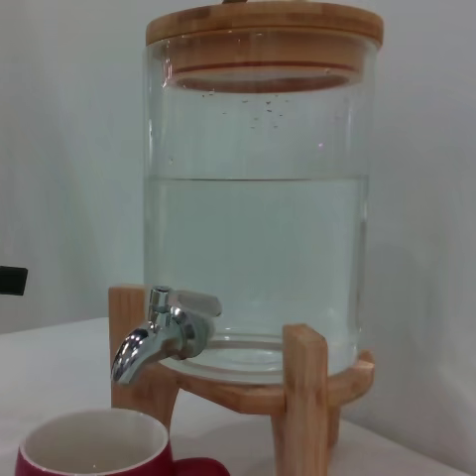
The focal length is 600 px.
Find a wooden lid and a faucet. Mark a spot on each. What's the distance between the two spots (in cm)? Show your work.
Wooden lid: pixel (328, 17), depth ≈ 34.7 cm
Faucet: pixel (178, 329), depth ≈ 38.1 cm
Difference across the image ≈ 20.4 cm
Depth difference = 38.1 − 34.7 = 3.4 cm
Total distance = √(difference across the image² + depth difference²) = √(20.4² + 3.4²) = 20.7 cm
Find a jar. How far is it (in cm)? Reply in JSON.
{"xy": [258, 88], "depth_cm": 35.6}
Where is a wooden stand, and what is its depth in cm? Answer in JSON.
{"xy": [304, 406], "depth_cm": 34.6}
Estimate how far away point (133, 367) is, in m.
0.36
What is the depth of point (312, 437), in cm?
34.5
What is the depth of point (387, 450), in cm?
53.5
